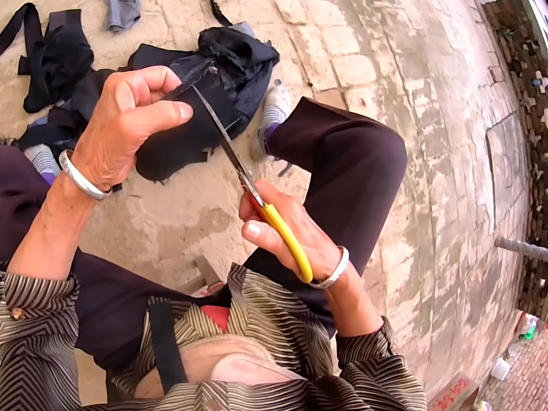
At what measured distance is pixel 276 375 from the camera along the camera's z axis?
0.322 meters

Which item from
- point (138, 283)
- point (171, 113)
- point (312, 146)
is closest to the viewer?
point (171, 113)

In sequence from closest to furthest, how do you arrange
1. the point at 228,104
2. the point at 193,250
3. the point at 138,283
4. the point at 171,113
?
the point at 171,113, the point at 228,104, the point at 138,283, the point at 193,250

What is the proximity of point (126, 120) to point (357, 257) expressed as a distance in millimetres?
391

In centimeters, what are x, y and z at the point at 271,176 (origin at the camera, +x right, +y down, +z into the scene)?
(-0.7, -8.5, 84.2)

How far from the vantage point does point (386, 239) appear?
3.542 ft

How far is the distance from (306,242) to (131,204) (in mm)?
573

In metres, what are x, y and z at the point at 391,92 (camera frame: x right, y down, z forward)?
(0.480, -0.433, 1.023)

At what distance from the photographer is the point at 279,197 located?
0.299 metres

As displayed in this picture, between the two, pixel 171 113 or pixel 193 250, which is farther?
pixel 193 250

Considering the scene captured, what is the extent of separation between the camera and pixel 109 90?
0.185m

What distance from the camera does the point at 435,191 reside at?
3.961 feet

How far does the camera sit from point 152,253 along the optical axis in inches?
28.64

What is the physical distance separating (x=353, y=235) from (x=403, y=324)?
3.552ft

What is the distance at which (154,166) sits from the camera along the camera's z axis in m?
0.702

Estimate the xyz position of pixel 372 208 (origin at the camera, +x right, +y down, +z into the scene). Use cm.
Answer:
(14.8, 0.3, 42.2)

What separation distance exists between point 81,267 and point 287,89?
2.399ft

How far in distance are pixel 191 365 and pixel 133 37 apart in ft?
2.607

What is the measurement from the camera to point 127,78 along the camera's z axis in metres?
0.189

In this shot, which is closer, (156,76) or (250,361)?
(156,76)

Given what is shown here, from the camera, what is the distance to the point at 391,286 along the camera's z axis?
1130mm

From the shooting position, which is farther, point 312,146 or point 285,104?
point 285,104

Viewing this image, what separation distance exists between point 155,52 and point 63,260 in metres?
0.614
